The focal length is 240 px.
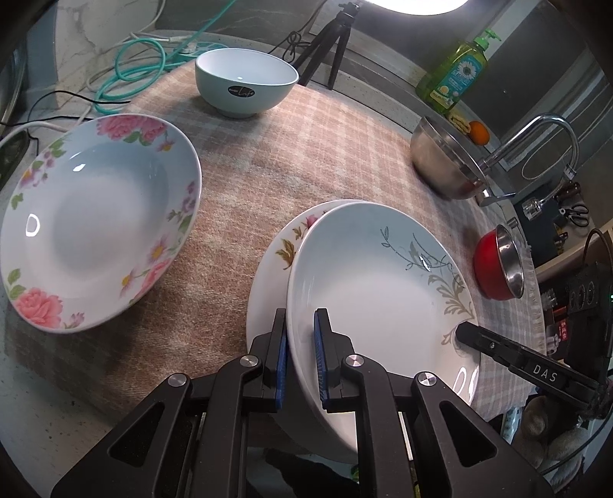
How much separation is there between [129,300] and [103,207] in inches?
3.85

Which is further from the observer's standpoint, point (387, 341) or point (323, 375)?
point (387, 341)

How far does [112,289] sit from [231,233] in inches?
3.67

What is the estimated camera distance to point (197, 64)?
0.493 ft

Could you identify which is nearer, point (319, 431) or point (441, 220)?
point (319, 431)

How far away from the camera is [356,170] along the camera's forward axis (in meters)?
0.248

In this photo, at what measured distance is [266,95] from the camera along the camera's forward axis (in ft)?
0.595

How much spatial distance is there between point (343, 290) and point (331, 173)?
0.131m

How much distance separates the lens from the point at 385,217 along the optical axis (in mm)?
176

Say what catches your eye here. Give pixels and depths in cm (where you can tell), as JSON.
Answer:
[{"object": "rose-pattern deep plate", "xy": [95, 218]}, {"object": "steel bowl", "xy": [445, 161], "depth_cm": 24.5}, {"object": "pale blue bowl", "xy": [245, 82]}]

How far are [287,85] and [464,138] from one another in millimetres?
534

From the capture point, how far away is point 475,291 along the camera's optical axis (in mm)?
260

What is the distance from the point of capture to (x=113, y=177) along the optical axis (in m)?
0.140

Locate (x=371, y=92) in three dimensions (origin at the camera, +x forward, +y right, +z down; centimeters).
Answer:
(41.3, 15.2, -35.5)

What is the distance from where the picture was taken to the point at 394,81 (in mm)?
400

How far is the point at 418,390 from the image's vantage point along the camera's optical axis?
0.060 metres

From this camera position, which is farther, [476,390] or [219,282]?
[476,390]

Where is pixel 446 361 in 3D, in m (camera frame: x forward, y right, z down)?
(0.158, 0.123, 0.092)
